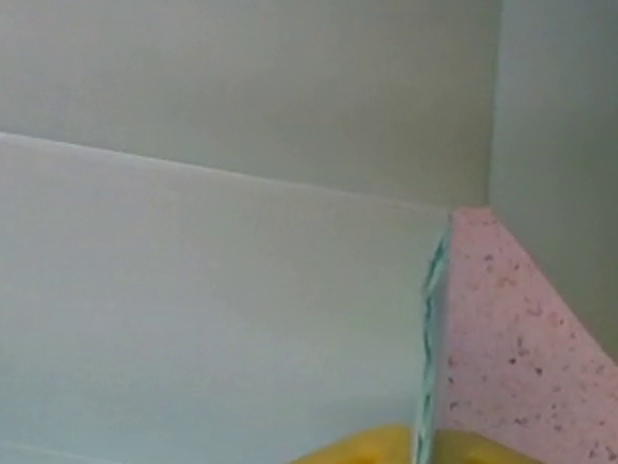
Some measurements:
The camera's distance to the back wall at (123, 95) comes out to 8 cm.
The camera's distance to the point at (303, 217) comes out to 9 cm.
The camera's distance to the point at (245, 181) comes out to 9 cm.
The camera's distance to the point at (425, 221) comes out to 9 cm.
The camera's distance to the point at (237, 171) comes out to 9 cm.
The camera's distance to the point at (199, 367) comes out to 13 cm.
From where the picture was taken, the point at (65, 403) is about 15 cm away.
